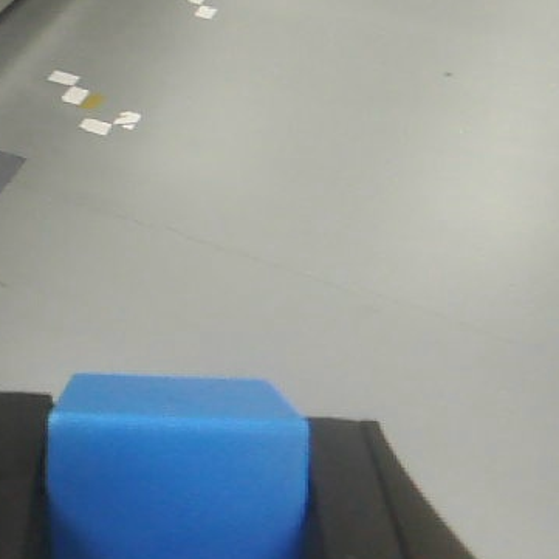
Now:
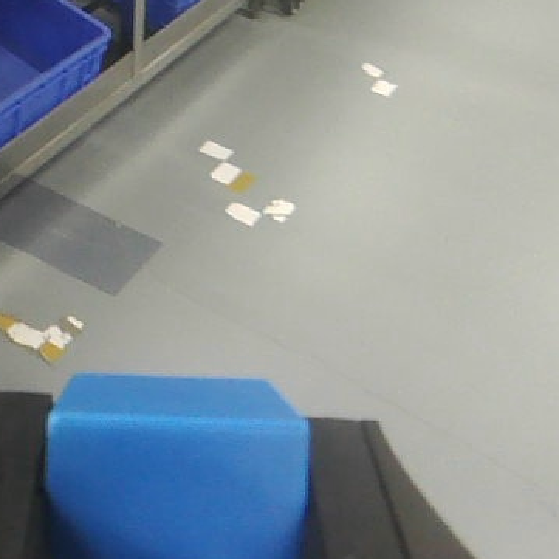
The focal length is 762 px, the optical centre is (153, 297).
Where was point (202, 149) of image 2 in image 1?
[50, 78]
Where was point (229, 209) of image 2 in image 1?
[83, 124]
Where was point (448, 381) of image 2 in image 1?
[282, 232]
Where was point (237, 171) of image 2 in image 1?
[86, 92]
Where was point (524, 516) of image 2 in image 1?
[351, 319]
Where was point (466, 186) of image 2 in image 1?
[283, 84]
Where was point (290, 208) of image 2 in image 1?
[137, 117]
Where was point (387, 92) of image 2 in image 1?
[210, 15]
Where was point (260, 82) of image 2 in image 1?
[95, 18]
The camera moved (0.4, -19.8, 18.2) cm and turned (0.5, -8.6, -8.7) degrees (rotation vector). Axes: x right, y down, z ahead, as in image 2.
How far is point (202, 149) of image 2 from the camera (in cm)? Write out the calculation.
Match in image 1: (50, 78)
Lens distortion: small
Without the rotation = (50, 78) rotated by (-0.5, 8.6, 8.7) degrees = (198, 82)
Shift in y = 82 - 149 = -67 px
Pixels from centre = 82 - 297 = -215 px
Depth = (focal length · move down - pixels from centre · move ahead) / shift = (762 · (-19.8) - (-215) · 18.2) / (-67) = (-15087.6 - (-3913)) / (-67) = -11174.6 / (-67) = 166.8 cm
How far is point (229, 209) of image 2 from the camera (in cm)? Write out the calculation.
Match in image 1: (83, 124)
Lens distortion: small
Without the rotation = (83, 124) rotated by (-0.5, 8.6, 8.7) degrees = (224, 131)
Shift in y = 131 - 209 = -78 px
Pixels from centre = 131 - 297 = -166 px
Depth = (focal length · move down - pixels from centre · move ahead) / shift = (762 · (-19.8) - (-166) · 18.2) / (-78) = (-15087.6 - (-3021.2)) / (-78) = -12066.4 / (-78) = 154.7 cm
